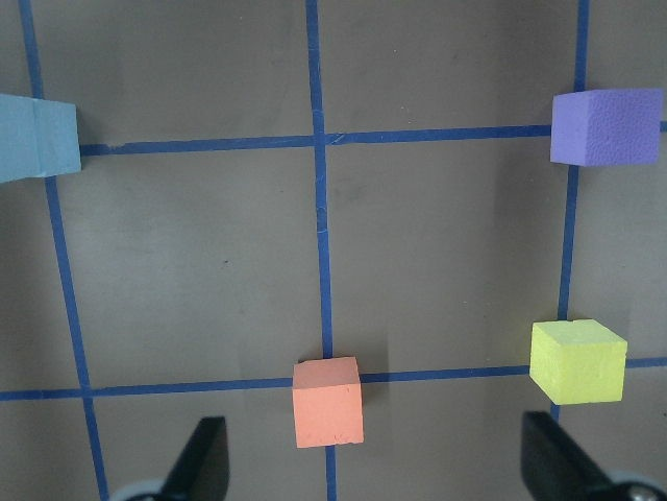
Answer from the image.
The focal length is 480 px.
Distance from the jaw tips to the resting block at (600,127) along the approach axis? Reply in plain English. -> That'd be 9.5 inches.
Measure the sideways offset of the resting block at (600,127) from the jaws. Reply in plain English. -> My estimate is 7.8 inches right.
Self-check: in my camera frame, up or down to aim at the resting block at (600,127)? Reply in plain English. -> The answer is up.
